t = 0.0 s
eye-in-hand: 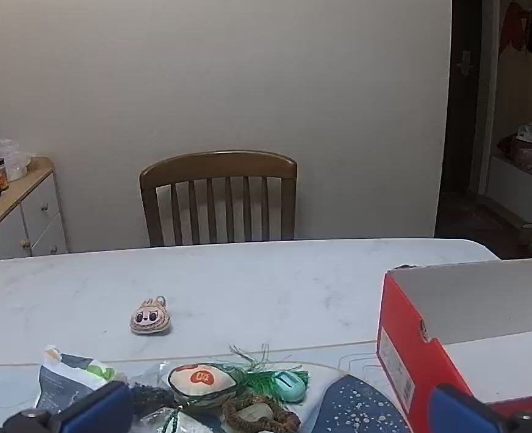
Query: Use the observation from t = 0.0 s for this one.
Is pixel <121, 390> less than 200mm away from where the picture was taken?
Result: yep
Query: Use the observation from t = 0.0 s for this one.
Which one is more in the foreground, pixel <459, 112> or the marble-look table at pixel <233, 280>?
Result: the marble-look table at pixel <233, 280>
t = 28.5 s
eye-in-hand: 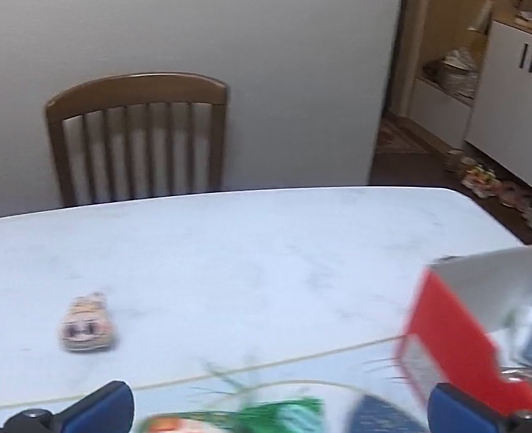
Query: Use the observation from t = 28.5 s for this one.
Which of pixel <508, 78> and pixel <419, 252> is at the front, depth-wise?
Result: pixel <419, 252>
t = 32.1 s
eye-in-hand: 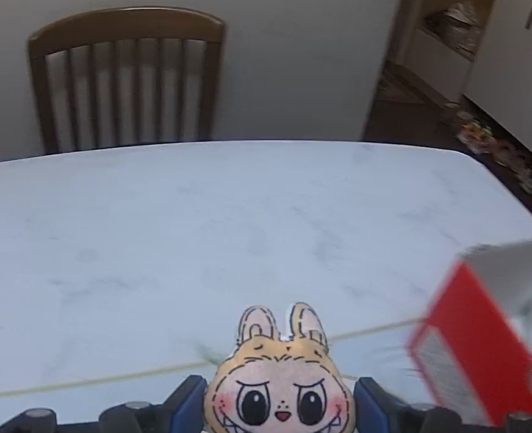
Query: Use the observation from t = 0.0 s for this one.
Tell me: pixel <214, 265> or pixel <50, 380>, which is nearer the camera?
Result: pixel <50, 380>
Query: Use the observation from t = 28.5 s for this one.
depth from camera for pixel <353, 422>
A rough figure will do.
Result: approximately 336mm
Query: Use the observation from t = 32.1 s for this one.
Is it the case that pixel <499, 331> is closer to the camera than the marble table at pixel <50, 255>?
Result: yep
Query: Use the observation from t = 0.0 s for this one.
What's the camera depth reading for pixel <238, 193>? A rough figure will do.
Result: approximately 1392mm
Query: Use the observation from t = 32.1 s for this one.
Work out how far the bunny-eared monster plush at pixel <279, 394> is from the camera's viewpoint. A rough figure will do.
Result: approximately 138mm
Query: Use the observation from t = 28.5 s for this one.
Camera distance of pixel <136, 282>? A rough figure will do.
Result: approximately 466mm
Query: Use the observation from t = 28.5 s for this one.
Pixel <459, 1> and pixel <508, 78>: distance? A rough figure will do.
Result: approximately 856mm
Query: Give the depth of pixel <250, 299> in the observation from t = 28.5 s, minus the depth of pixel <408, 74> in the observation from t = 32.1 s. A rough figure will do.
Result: -2532mm
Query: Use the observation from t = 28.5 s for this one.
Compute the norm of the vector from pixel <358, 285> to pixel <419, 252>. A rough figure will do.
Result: approximately 116mm
